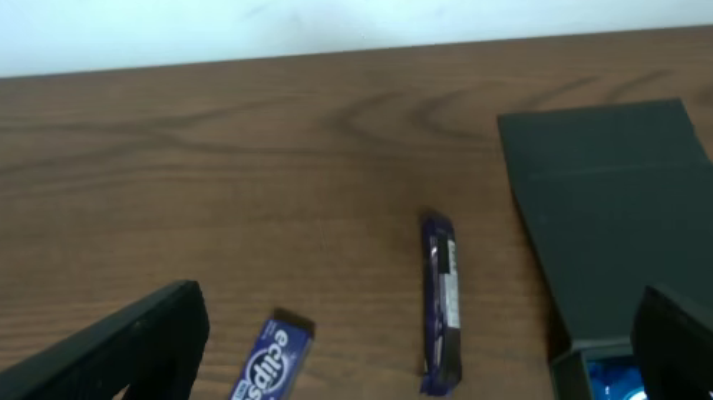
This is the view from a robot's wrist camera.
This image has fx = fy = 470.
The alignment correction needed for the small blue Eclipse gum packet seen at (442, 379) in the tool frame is 20 mm right and 239 mm down.
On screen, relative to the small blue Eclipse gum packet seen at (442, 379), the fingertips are higher.
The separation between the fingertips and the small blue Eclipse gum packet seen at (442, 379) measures 289 mm.
